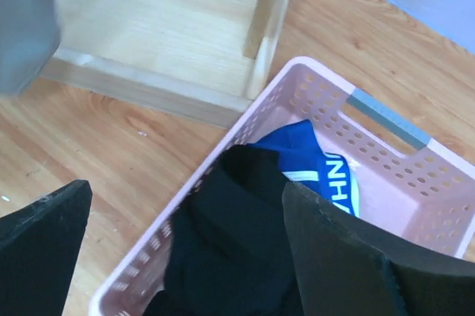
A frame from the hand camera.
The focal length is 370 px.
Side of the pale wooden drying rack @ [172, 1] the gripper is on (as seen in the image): right
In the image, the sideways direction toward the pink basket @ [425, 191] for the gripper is right.
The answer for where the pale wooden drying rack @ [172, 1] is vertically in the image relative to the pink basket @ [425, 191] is up.
